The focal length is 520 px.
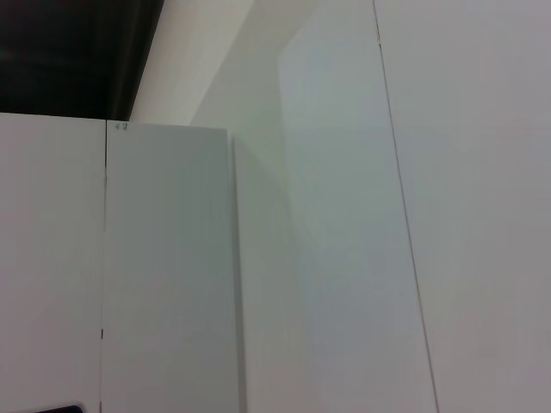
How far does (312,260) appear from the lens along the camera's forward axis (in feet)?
3.445

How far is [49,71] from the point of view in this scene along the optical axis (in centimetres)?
365.2

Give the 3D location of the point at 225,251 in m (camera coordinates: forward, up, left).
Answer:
(1.489, -0.124, 0.158)

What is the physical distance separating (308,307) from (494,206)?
51.5cm

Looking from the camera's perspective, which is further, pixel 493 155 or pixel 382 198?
pixel 382 198

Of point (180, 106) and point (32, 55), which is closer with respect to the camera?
point (180, 106)

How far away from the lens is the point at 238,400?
4.508 ft

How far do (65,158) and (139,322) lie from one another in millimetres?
501

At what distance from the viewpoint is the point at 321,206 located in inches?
40.19

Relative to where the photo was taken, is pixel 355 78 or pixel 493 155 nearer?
pixel 493 155

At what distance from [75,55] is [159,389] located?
2.838 meters

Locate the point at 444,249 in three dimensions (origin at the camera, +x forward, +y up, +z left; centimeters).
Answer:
(70.9, -5.5, -22.1)

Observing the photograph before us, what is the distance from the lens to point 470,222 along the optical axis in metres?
0.668

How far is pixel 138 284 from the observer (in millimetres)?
1407

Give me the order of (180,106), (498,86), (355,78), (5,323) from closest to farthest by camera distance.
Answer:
(498,86) < (355,78) < (5,323) < (180,106)

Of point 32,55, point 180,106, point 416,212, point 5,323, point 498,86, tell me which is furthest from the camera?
point 32,55

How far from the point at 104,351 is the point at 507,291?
1.049m

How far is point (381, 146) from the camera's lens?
84.2 cm

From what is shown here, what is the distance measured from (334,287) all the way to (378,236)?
0.170m

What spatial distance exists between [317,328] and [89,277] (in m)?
0.681

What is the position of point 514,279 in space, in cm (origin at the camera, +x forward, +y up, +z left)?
(60.7, -8.2, -26.9)

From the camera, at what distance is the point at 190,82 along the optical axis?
6.745 feet

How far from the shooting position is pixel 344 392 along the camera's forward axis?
0.926 metres
